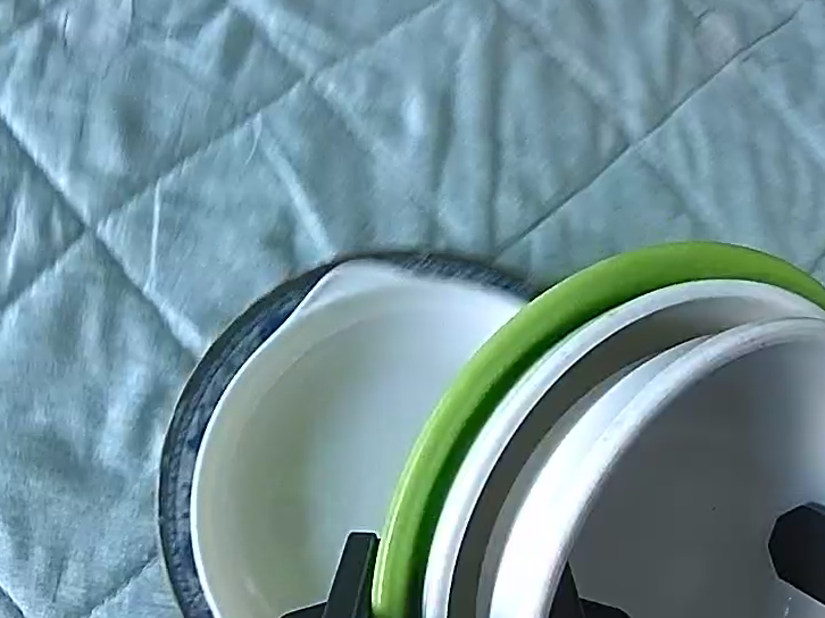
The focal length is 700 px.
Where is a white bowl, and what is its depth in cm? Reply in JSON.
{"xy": [300, 444], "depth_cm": 21.9}
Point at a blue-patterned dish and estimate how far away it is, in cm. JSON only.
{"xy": [177, 456], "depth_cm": 21.0}
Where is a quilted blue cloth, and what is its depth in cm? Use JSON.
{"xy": [5, 92], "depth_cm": 22.0}
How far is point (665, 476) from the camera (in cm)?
13.5
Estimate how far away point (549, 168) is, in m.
0.28
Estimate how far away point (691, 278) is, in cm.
11.1
